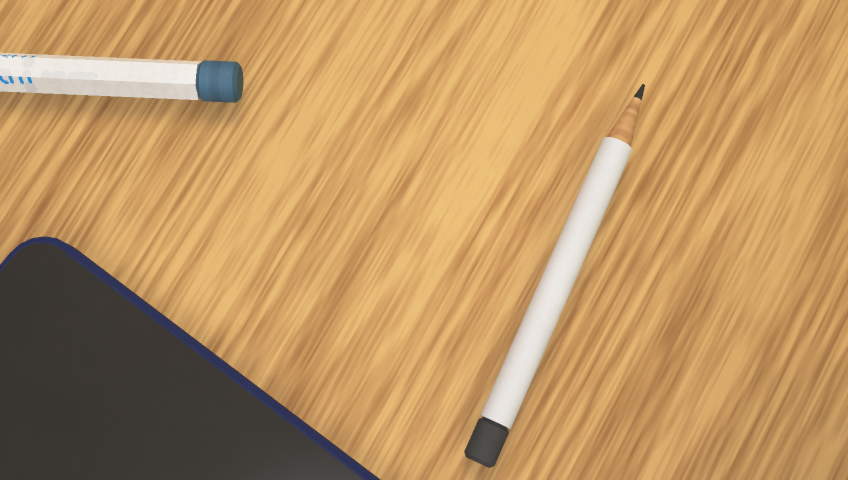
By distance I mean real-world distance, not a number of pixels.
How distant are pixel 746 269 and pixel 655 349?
3.3cm

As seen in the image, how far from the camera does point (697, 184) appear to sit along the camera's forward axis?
0.264 metres

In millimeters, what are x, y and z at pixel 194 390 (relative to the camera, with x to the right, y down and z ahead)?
(-57, 38, 246)

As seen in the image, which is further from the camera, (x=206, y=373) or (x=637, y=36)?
(x=637, y=36)

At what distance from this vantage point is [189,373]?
0.246 metres

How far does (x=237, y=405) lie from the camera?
24.5 centimetres

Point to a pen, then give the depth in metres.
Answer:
(553, 289), 0.250 metres

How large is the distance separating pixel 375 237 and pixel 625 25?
9.1cm

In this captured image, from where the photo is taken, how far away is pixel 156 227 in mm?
262

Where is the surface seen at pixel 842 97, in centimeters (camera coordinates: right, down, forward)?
(11.4, -3.9, 26.8)

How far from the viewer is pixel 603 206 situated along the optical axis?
0.837ft

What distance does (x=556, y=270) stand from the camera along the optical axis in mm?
251

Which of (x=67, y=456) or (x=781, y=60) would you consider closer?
(x=67, y=456)

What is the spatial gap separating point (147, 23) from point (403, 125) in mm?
77

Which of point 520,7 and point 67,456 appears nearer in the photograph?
point 67,456

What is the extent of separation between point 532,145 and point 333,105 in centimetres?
5.5

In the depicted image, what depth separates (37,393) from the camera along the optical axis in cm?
24.6

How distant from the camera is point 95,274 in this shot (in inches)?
9.91
